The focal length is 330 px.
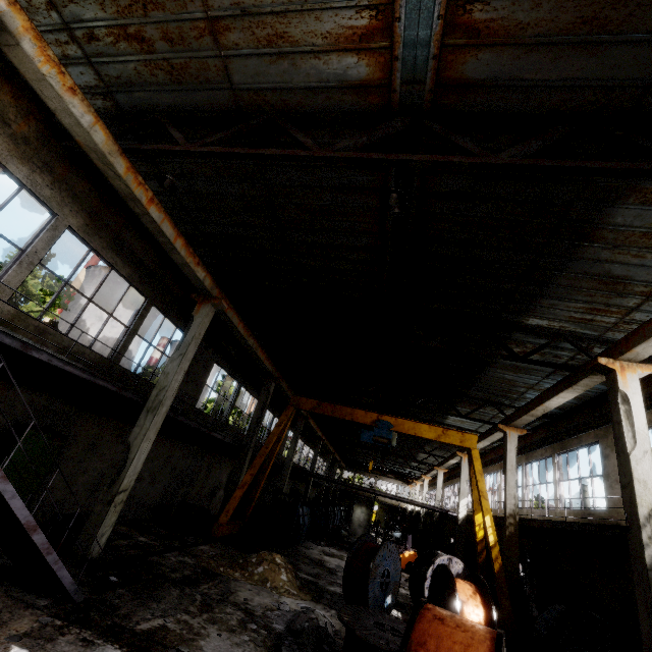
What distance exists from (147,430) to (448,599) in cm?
893

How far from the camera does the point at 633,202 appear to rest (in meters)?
6.67

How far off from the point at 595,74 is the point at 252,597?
1336cm

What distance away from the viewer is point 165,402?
9789mm

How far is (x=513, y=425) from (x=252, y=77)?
16450 millimetres

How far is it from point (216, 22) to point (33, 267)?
7.37m

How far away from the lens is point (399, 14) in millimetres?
5145

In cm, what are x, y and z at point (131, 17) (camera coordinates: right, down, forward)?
(-359, -570, 603)

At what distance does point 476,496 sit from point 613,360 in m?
9.14

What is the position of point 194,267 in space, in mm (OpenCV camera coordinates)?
(-4069, -1807, 10055)

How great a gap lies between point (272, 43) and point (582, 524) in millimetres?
14427

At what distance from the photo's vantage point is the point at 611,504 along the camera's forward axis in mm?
12188

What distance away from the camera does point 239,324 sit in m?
13.4

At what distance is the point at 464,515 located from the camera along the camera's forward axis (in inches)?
845

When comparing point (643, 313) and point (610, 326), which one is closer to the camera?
point (643, 313)

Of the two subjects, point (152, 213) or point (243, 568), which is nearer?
point (152, 213)

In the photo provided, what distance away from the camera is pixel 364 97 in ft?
20.7

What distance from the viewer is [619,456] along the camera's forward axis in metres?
7.78

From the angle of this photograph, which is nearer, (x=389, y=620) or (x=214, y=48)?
(x=214, y=48)

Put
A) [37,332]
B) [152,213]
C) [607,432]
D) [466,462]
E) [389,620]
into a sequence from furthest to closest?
[466,462], [607,432], [37,332], [152,213], [389,620]

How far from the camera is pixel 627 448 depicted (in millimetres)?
7590

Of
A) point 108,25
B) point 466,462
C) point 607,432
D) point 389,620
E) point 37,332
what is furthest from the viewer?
point 466,462

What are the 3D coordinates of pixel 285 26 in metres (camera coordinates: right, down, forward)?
(-0.69, -5.15, 5.62)
